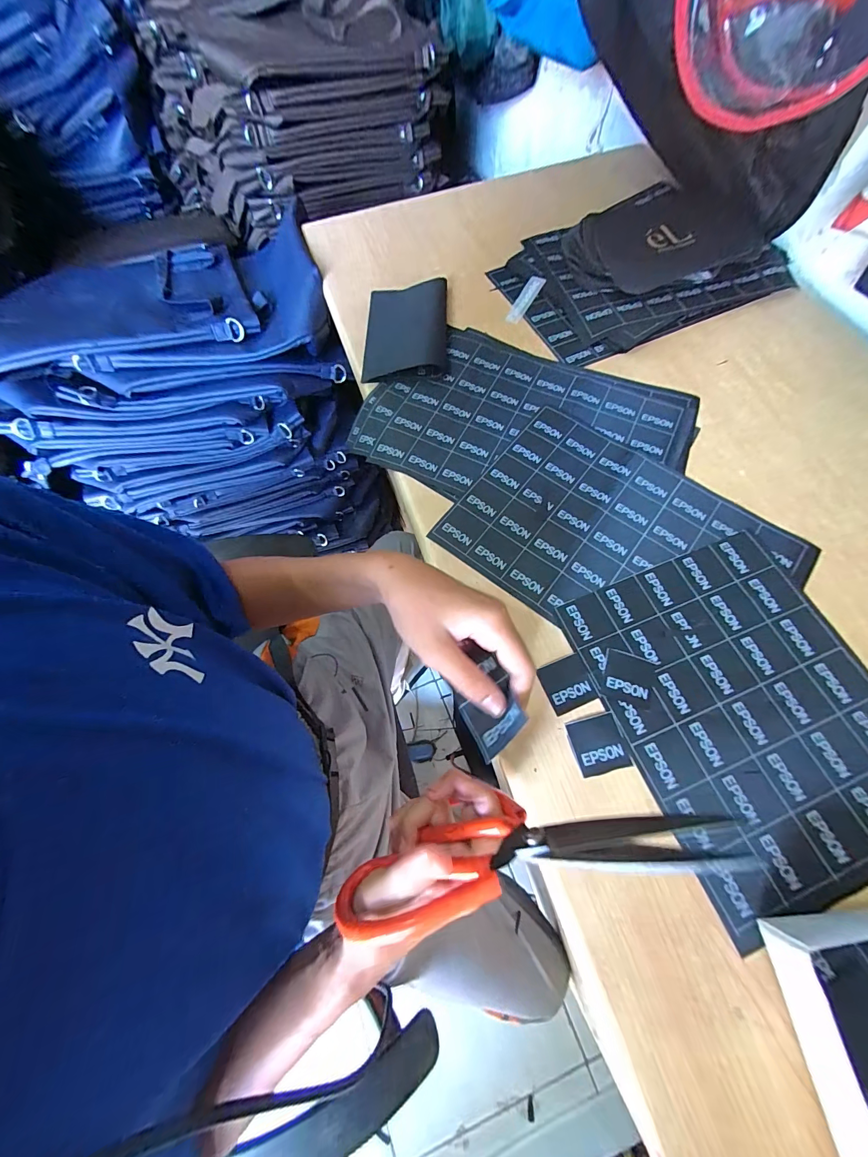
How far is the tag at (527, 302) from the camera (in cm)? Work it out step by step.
Edges: (539, 276), (510, 323)
Physical span ≈ 7.1 cm
Span in pixels = √((539 − 510)² + (323 − 276)²) = 55 px
Focal length ≈ 380 px
Distance = focal length × physical span / span in pixels = 380 × 7.1 / 55 = 49.1 cm
